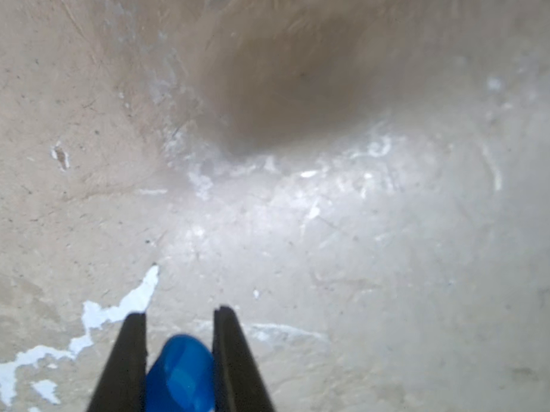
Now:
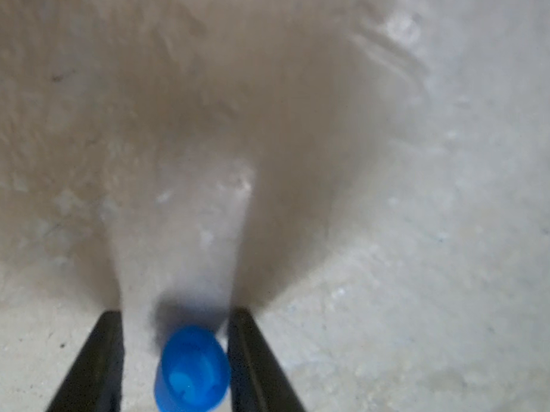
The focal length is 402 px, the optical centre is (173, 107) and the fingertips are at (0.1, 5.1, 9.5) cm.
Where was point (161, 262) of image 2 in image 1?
[270, 214]
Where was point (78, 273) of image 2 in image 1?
[208, 194]
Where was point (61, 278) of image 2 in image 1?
[194, 191]
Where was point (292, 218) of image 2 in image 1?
[373, 227]
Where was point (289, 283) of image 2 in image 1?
[342, 269]
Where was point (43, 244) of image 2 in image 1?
[202, 163]
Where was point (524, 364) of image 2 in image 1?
[448, 400]
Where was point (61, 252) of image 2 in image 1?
[210, 174]
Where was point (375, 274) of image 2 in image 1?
[397, 288]
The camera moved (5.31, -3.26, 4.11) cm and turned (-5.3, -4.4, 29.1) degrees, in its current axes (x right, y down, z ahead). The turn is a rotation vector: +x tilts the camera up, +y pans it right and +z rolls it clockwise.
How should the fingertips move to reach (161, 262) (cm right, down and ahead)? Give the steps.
Match in image 1: (270, 214)
Lens distortion: small
Without the rotation = (270, 214) rotated by (5.3, 4.4, -29.1) degrees = (332, 110)
Shift in x = 332 - 161 = 171 px
Pixels from centre = 332 - 173 = 159 px
Depth = (focal length × move right - pixels from centre × move ahead) / shift = (402 × 5.31 - 159 × 4.11) / 171 = (2134.62 - 653.49) / 171 = 1481.13 / 171 = 8.7 cm
Right of the camera ≈ -0.3 cm
Down from the camera ≈ 3.1 cm
From the fingertips = (right, down, depth) - fingertips = (-0.3, 3.1, 8.7) - (0.1, 5.1, 9.5) = (-0.4, -2.0, -0.8) cm
Would closing now pinch that exact spot? no
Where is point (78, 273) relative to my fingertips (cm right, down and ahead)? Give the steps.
Match in image 1: (208, 194)
Lens distortion: small
Without the rotation = (208, 194) rotated by (5.3, 4.4, -29.1) degrees = (266, 123)
Shift in x = 266 - 78 = 188 px
Pixels from centre = 266 - 173 = 93 px
Depth = (focal length × move right - pixels from centre × move ahead) / shift = (402 × 5.31 - 93 × 4.11) / 188 = (2134.62 - 382.23) / 188 = 1752.39 / 188 = 9.3 cm
Right of the camera ≈ -2.2 cm
Down from the camera ≈ 3.6 cm
From the fingertips = (right, down, depth) - fingertips = (-2.2, 3.6, 9.3) - (0.1, 5.1, 9.5) = (-2.3, -1.5, -0.2) cm
Would closing now pinch that exact spot? maybe
